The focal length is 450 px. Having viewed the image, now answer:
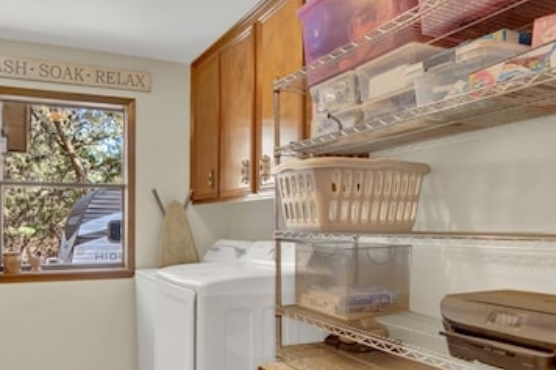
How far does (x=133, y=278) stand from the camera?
10.3ft

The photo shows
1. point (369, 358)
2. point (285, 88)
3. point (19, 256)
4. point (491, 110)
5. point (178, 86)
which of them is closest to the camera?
point (491, 110)

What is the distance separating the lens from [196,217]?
135 inches

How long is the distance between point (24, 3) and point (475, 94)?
2364 millimetres

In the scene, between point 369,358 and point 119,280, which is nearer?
point 369,358

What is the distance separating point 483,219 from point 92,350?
261cm

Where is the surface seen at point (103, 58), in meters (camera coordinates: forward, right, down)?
(3.18, -1.25, -0.90)

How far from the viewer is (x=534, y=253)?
4.91 ft

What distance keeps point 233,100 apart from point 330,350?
1.59 metres

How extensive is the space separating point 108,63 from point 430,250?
2520mm

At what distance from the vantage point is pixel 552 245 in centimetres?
145

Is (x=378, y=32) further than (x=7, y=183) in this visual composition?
No

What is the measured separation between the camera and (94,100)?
316cm

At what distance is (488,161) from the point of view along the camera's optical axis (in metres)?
1.66

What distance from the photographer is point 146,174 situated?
328cm

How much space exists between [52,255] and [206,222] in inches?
46.2

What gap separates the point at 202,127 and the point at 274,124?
116cm

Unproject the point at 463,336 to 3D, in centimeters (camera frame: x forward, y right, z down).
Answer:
(118, 45, 38)

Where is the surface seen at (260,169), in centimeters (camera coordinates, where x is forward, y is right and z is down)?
(249, -11, -8)

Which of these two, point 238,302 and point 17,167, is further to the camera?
point 17,167

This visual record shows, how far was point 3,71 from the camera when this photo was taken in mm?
2827

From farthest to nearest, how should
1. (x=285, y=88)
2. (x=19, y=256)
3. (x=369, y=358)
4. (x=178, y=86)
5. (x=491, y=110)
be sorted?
(x=178, y=86)
(x=19, y=256)
(x=285, y=88)
(x=369, y=358)
(x=491, y=110)

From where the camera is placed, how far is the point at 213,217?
3497mm
